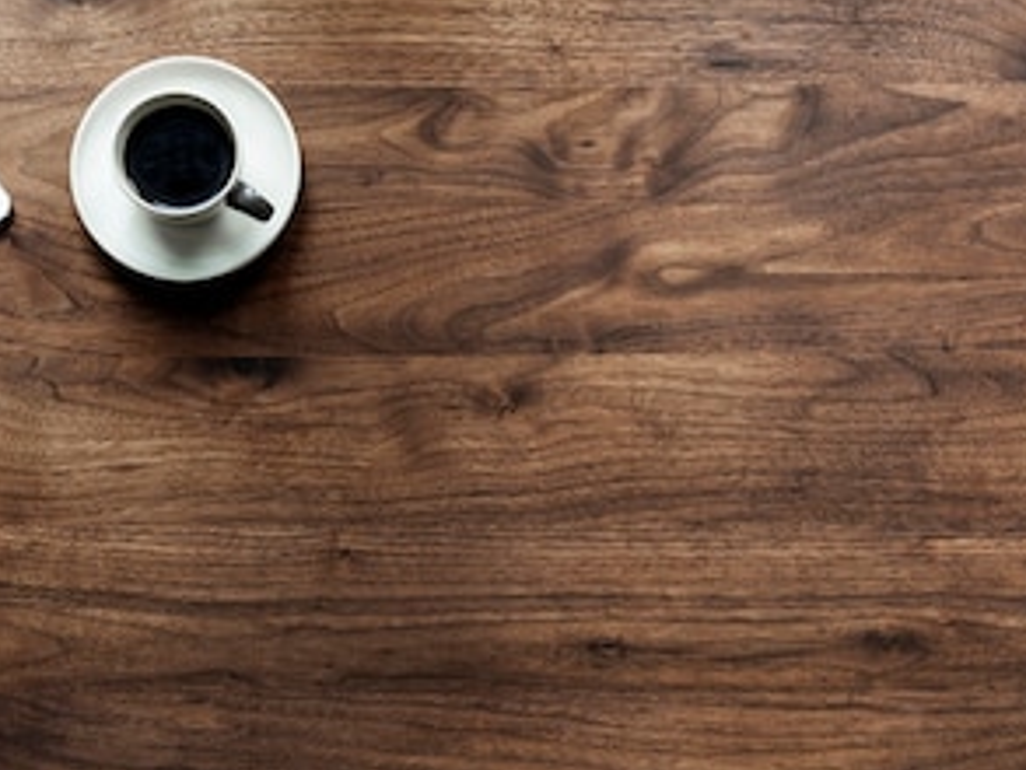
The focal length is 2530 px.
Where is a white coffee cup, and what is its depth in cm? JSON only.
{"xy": [183, 162], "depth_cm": 124.3}
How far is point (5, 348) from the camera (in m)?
1.284
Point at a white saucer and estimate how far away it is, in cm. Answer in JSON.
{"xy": [215, 232], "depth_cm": 126.7}
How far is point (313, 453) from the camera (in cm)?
128.1
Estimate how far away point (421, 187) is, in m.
1.291
